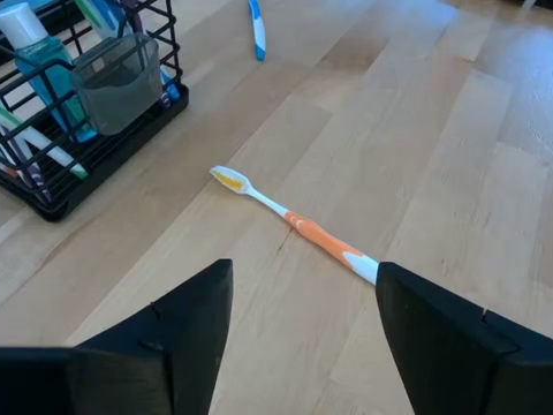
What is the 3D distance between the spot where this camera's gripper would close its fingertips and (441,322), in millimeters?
44

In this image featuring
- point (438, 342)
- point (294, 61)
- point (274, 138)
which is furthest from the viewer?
point (294, 61)

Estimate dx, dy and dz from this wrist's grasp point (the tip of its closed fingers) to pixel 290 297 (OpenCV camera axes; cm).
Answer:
(0.1, 3.9, 13.4)

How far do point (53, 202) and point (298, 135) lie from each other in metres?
0.198

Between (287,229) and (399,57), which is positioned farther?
(399,57)

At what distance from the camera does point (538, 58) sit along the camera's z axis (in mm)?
437

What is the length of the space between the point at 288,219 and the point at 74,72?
16.3 cm

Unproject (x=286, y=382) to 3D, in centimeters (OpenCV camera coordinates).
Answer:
(0.6, 10.1, 21.4)

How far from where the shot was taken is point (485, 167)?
327 mm

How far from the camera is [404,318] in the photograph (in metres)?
0.088

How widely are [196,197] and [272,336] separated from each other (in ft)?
0.383

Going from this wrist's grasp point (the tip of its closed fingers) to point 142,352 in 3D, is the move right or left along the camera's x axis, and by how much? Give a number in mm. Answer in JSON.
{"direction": "left", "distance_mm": 29}

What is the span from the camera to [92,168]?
0.268m

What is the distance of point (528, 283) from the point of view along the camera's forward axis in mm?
266

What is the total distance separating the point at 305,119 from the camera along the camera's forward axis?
341 mm

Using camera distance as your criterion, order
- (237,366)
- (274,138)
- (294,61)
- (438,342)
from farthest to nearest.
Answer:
(294,61) > (274,138) > (237,366) > (438,342)

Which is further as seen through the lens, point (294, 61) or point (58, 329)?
point (294, 61)

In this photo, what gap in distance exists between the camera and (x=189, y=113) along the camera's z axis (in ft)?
1.085

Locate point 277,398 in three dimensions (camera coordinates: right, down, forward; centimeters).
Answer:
(0.0, 10.8, 20.8)

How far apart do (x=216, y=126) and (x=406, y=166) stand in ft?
0.548

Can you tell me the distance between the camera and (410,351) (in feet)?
0.279

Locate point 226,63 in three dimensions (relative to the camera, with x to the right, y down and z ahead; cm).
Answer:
(-5.1, -14.5, 37.7)

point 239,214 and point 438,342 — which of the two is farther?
point 239,214

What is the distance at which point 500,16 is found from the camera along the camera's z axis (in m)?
0.485

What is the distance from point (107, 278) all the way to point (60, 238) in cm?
4.8

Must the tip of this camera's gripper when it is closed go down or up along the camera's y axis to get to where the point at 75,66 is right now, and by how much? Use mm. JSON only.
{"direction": "up", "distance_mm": 101}

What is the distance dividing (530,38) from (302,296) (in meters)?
0.452
